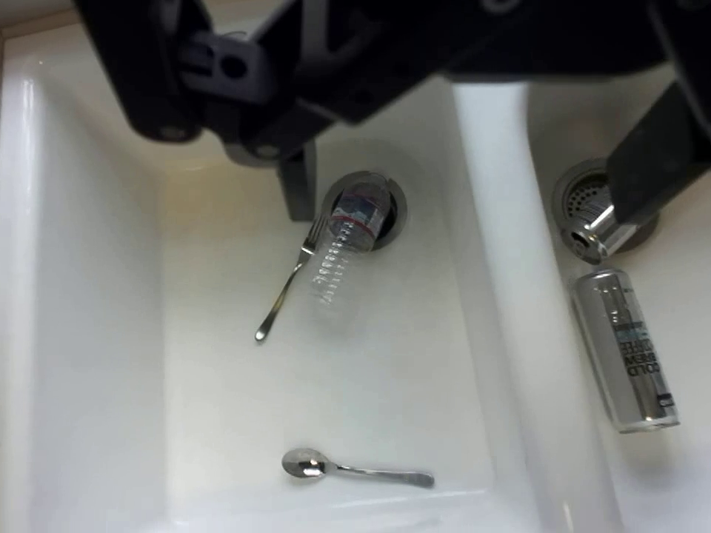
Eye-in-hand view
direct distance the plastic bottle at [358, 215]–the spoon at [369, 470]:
16.1 centimetres
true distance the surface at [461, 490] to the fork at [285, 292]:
16.7 centimetres
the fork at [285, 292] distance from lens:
36.8 centimetres
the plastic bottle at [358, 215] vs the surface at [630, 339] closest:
the surface at [630, 339]
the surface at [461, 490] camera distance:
32.2 centimetres
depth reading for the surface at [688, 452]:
31.1 centimetres
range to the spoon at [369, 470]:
33.5 centimetres
